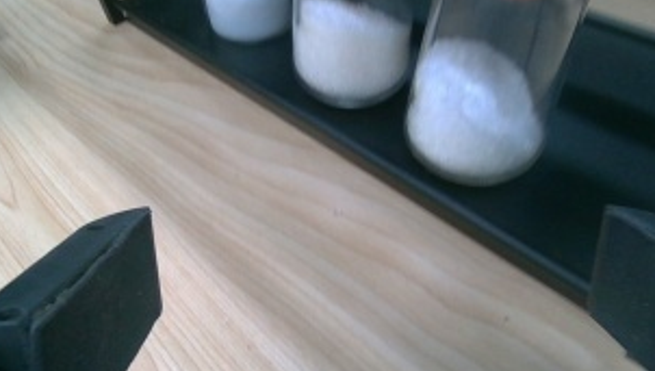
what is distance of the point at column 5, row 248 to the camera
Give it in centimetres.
23 centimetres
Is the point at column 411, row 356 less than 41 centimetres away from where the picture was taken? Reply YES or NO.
YES
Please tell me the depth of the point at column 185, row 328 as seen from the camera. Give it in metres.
0.20 metres
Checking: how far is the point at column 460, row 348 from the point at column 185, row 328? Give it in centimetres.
12 centimetres
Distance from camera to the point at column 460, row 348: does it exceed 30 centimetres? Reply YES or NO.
NO
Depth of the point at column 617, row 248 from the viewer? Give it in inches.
3 inches
